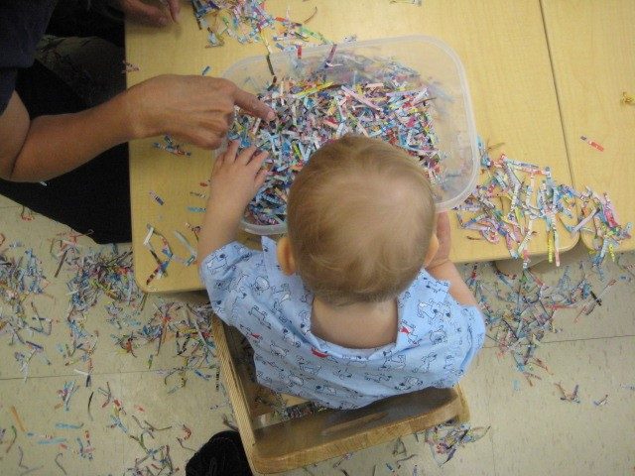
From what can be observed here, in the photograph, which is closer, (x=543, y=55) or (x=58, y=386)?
(x=543, y=55)

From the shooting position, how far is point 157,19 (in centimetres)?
99

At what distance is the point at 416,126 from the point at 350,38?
237mm

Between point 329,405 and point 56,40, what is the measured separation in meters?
1.41

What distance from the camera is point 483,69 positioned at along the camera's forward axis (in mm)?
1009

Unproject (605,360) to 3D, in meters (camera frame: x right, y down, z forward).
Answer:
(0.90, 0.38, 1.56)

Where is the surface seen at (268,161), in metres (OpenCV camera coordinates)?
(-0.10, -0.15, 0.97)

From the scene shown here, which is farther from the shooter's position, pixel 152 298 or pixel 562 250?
pixel 152 298

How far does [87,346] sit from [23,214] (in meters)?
0.51

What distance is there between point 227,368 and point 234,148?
41cm

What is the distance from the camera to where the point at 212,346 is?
62.6 inches

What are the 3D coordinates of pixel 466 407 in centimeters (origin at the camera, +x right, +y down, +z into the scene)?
(25, 28, 83)

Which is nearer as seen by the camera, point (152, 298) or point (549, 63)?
point (549, 63)

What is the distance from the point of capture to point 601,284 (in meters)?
1.60

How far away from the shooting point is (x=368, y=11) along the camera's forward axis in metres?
1.04

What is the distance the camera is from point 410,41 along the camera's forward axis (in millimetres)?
976

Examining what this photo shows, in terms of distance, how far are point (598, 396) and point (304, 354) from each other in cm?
117

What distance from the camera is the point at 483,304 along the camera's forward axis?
1.58 m

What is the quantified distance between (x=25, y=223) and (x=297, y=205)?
1411mm

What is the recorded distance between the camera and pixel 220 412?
1.57 meters

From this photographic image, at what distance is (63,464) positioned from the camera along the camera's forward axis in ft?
5.16
